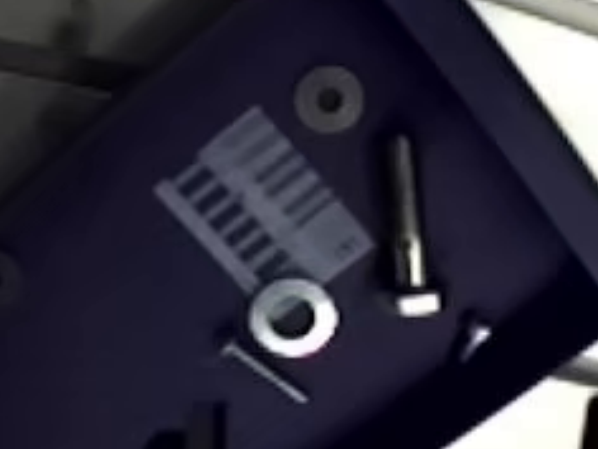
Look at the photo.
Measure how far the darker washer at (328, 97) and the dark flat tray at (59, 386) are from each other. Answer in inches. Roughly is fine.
4 inches
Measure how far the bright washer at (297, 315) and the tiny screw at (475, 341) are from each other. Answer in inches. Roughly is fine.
2 inches
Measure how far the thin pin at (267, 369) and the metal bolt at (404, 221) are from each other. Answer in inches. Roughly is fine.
2 inches
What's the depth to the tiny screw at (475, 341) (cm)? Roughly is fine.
27 centimetres
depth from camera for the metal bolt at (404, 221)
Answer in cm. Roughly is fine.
25 centimetres
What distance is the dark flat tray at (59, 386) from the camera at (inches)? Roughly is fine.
11 inches
